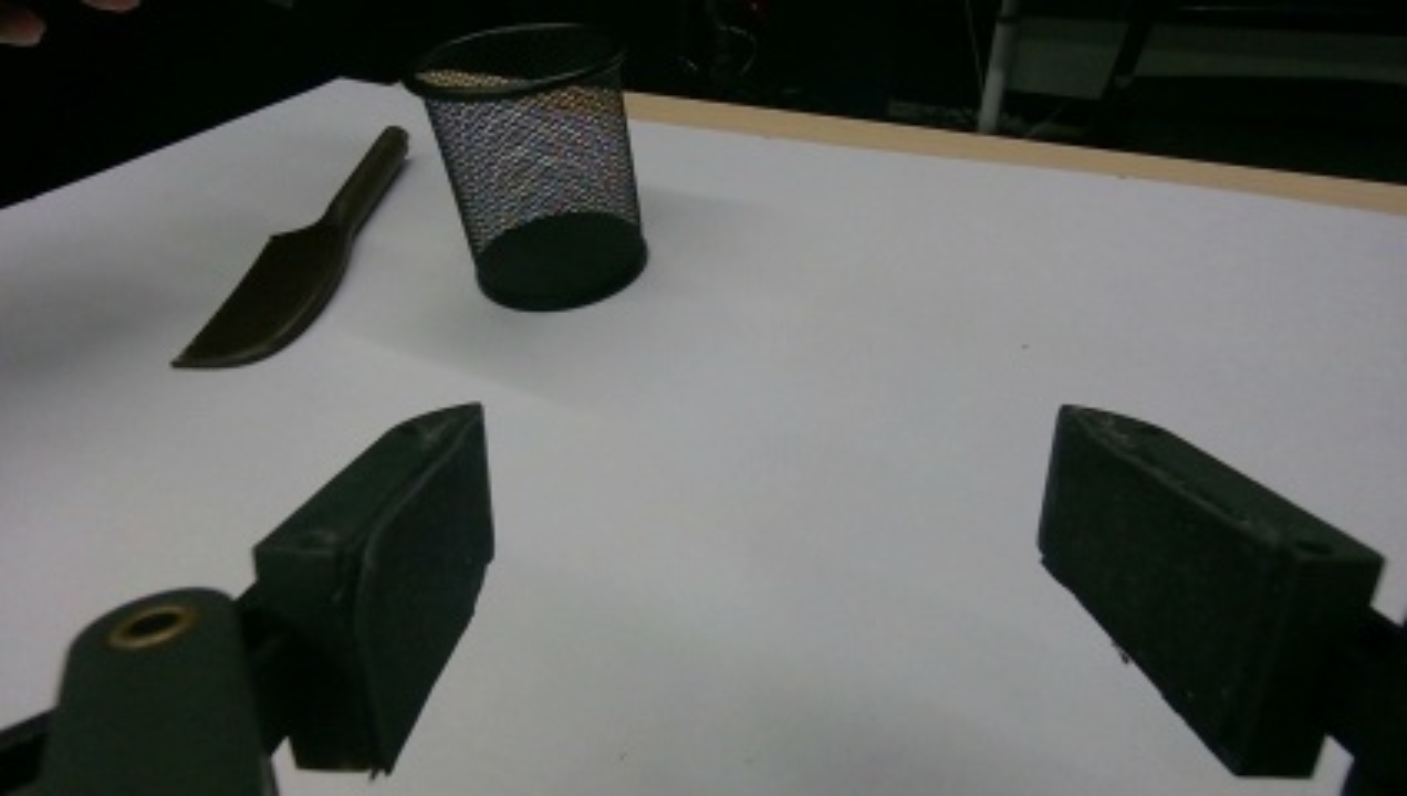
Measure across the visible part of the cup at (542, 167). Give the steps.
Real size ~ 7.5 cm
Opposite edges: (451, 178), (632, 157)
Size in pixels = sqrt((632 - 451)**2 + (178 - 157)**2) = 182 px
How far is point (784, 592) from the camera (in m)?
0.208
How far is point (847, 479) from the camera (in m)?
0.238
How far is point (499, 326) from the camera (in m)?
0.318
